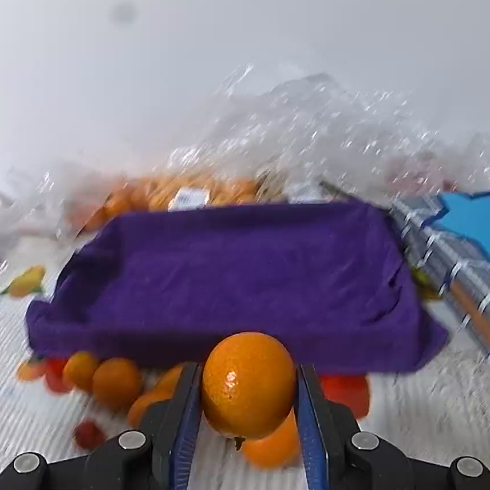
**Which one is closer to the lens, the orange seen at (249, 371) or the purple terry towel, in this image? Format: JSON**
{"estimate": "orange"}

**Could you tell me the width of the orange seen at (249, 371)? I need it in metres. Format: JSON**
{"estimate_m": 0.029}

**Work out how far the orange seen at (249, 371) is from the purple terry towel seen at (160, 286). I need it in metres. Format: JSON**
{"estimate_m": 0.277}

